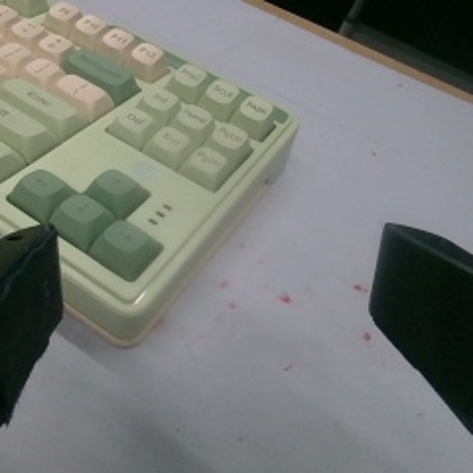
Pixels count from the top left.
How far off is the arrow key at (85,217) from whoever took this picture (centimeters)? 14.8
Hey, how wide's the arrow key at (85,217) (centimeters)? 1.6
